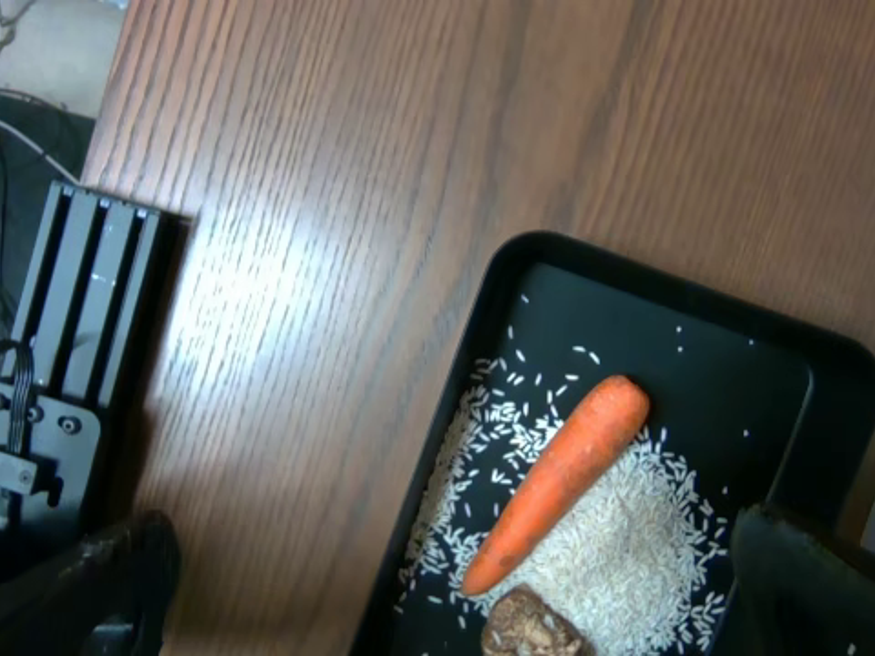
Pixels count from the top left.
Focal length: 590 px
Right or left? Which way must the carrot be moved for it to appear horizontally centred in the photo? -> Left.
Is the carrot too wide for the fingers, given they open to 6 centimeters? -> No.
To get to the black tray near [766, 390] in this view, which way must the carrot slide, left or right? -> Right.
